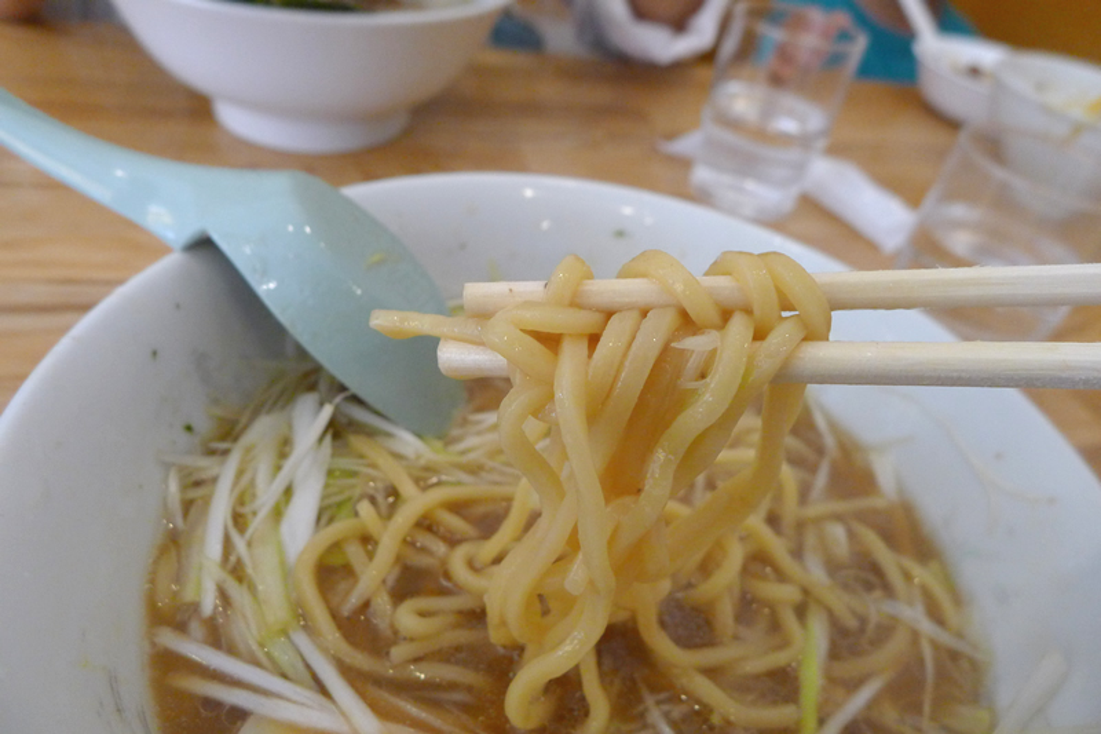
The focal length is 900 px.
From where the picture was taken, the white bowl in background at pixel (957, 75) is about 22.3 inches away.
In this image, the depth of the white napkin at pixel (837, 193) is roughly 17.8 inches.
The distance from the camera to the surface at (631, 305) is 9.8 inches.
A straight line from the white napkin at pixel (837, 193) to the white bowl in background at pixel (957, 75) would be 7.4 inches long.
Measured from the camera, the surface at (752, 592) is 12.2 inches away.
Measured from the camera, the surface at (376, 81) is 15.5 inches away.
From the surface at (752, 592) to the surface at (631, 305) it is 4.8 inches.
